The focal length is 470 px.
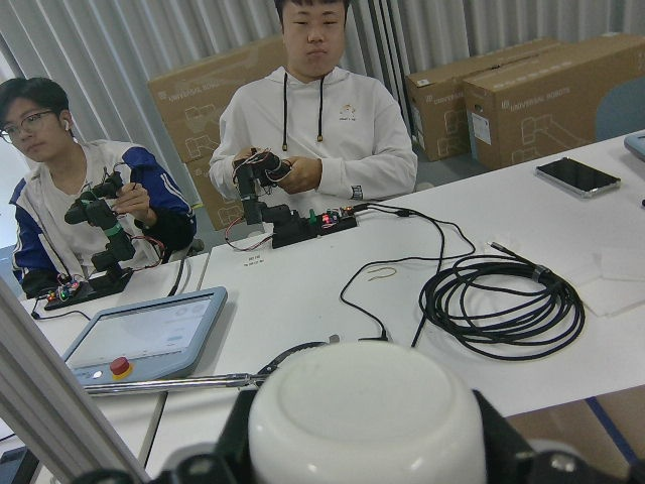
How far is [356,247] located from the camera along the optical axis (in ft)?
3.170

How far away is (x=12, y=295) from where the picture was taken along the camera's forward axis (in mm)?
362

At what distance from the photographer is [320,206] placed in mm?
1299

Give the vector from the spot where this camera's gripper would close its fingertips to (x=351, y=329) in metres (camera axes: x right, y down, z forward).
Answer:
(0.031, 0.084, 0.601)

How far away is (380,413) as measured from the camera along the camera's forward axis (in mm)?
115

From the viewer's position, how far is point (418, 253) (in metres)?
0.890

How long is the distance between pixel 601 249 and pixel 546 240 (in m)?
0.086

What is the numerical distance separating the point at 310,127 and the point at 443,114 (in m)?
1.740

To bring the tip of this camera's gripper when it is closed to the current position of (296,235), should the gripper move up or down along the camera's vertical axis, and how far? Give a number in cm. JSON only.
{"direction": "up", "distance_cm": 7.2}

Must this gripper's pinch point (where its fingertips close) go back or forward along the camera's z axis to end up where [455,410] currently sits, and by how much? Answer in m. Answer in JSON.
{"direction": "back", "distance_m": 0.044}

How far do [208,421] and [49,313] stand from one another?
621 millimetres

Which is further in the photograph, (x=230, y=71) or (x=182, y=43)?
(x=182, y=43)

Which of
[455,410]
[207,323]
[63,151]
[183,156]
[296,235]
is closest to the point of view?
[455,410]

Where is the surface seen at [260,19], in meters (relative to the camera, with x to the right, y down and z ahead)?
(-0.397, -1.378, 2.902)

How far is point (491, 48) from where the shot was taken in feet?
10.019

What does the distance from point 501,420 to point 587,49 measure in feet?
9.724

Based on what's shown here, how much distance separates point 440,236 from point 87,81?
288.6 centimetres

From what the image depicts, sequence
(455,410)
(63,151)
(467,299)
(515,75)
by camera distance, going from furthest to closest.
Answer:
1. (515,75)
2. (63,151)
3. (467,299)
4. (455,410)

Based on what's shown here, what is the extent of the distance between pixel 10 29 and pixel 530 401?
344.5cm

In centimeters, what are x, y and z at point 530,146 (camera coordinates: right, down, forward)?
(110.0, -50.9, 250.3)

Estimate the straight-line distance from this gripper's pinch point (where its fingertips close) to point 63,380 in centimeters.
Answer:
34.0

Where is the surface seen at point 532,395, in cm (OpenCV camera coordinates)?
(25.4, 18.7, 57.1)

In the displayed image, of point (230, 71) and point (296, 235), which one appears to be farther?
point (230, 71)

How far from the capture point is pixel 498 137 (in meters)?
2.458

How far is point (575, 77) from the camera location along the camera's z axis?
236.9 cm

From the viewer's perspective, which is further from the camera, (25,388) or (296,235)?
(296,235)

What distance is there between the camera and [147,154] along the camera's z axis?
144.7 cm
